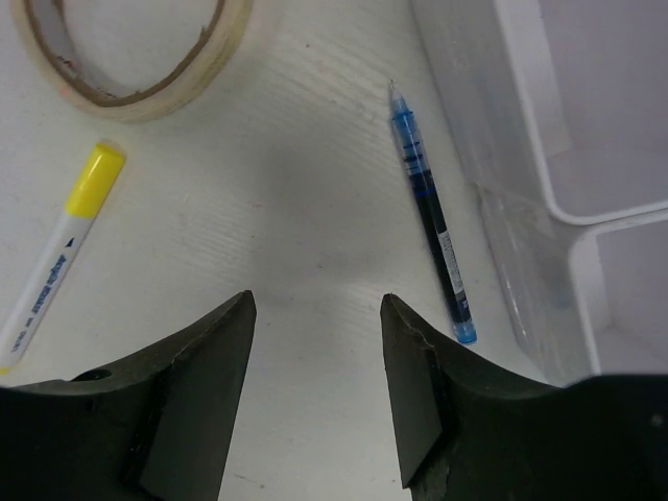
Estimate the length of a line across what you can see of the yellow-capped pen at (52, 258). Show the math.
Real size ≈ 1.2 cm
Endpoints: (43, 253), (68, 266)
Size in pixels = √((68 − 43)² + (266 − 253)²) = 28 px
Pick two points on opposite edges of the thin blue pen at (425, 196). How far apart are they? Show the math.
Real size ≈ 12.6 cm
Endpoints: (392, 81), (467, 344)
Size in pixels = √((467 − 392)² + (344 − 81)²) = 273 px
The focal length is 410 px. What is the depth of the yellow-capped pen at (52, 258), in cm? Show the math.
Depth = focal length × real size / size in pixels = 410 × 1.2 / 28 = 17.6 cm
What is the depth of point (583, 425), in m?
0.036
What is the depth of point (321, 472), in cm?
22.4
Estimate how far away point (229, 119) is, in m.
0.168
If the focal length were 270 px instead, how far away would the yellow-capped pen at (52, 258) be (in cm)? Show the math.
Depth = focal length × real size / size in pixels = 270 × 1.2 / 28 = 11.6 cm
